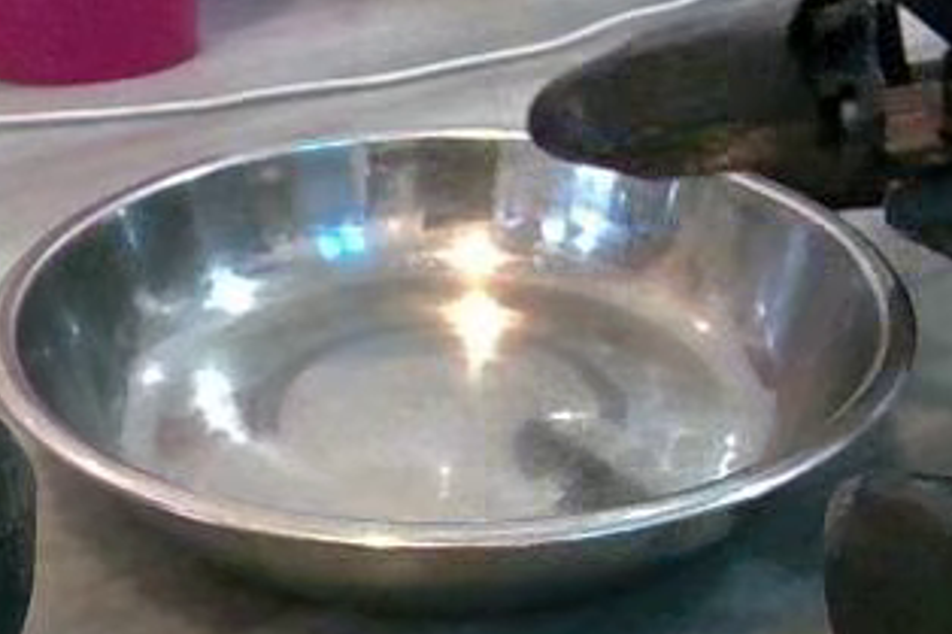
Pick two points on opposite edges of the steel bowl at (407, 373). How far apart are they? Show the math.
Real size ≈ 13.3 cm
Edges: (8, 406), (915, 333)
Size in pixels = √((915 − 8)² + (406 − 333)²) = 910 px
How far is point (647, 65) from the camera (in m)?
0.227
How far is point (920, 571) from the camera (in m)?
0.088
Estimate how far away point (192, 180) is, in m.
0.259
